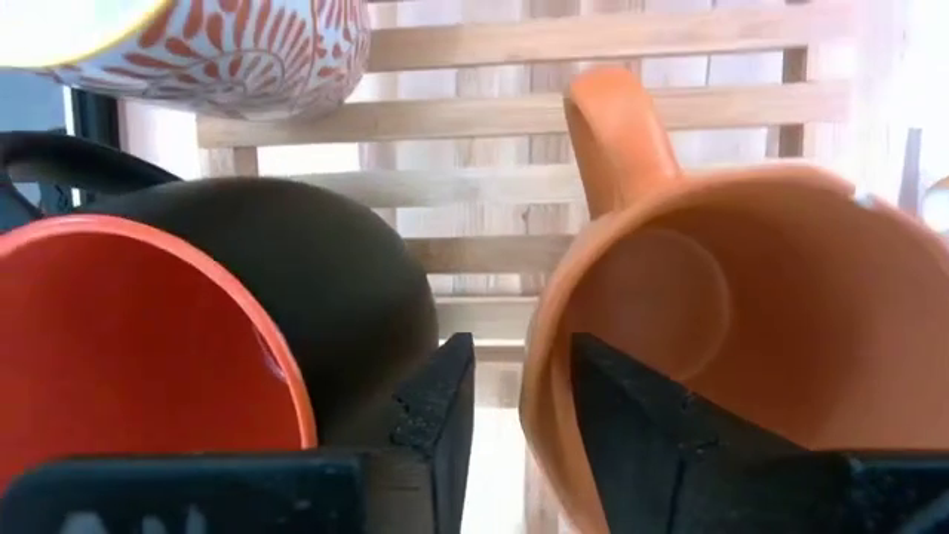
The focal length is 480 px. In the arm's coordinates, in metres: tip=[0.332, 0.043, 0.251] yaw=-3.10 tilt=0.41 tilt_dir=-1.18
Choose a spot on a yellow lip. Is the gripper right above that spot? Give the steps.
Yellow lip: at (34, 46)
Going straight down, the gripper lands at: (537, 324)
Error right in the picture ≈ -0.087 m
Error up in the picture ≈ 0.060 m
Picture right, in the arm's axes = (cos(yaw), sin(yaw)) = (cos(-3.10), sin(-3.10)) = (-0.999, -0.042)
Picture up, in the arm's axes = (-sin(yaw), cos(yaw)) = (0.042, -0.999)
Move = error right * picture right + error up * picture up = -0.087 * (-0.999, -0.042) + 0.060 * (0.042, -0.999) = (0.089, -0.056) m
Target = tip + move = (0.332, 0.043) + (0.089, -0.056) = (0.421, -0.013) m
Distance to move = sqrt(0.089^2 + (-0.056)^2) = 0.105 m
Lined up (within 0.02 m)? 0.105 >= 0.02, so no
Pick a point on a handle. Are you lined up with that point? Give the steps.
Handle: at (627, 163)
Going straight down, the gripper lands at: (537, 324)
Error right in the picture ≈ 0.023 m
Error up in the picture ≈ 0.042 m
Picture right, in the arm's axes = (cos(yaw), sin(yaw)) = (cos(-3.10), sin(-3.10)) = (-0.999, -0.042)
Picture up, in the arm's axes = (-sin(yaw), cos(yaw)) = (0.042, -0.999)
Move = error right * picture right + error up * picture up = 0.023 * (-0.999, -0.042) + 0.042 * (0.042, -0.999) = (-0.021, -0.043) m
Target = tip + move = (0.332, 0.043) + (-0.021, -0.043) = (0.311, 0.000) m
Distance to move = sqrt((-0.021)^2 + (-0.043)^2) = 0.048 m
Lined up (within 0.02 m)? 0.048 >= 0.02, so no
